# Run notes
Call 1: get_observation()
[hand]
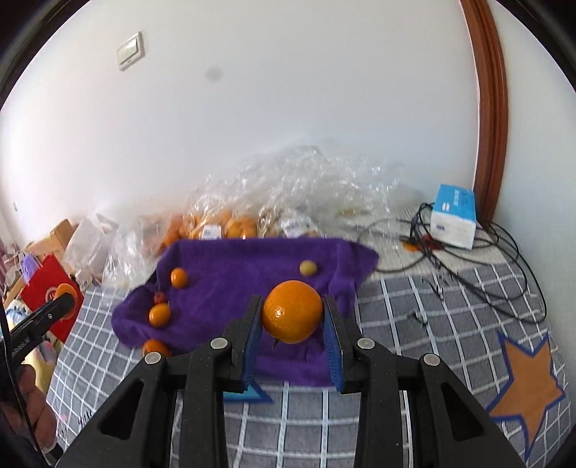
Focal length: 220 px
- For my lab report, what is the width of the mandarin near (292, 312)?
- 0.030 m.
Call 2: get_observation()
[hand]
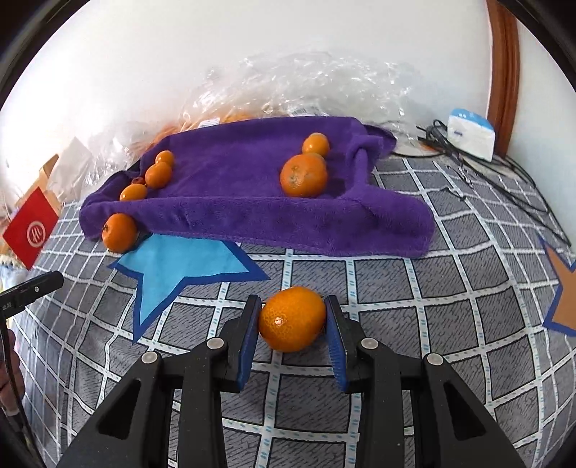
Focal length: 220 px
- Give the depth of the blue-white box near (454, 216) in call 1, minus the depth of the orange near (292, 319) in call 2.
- 0.199 m.
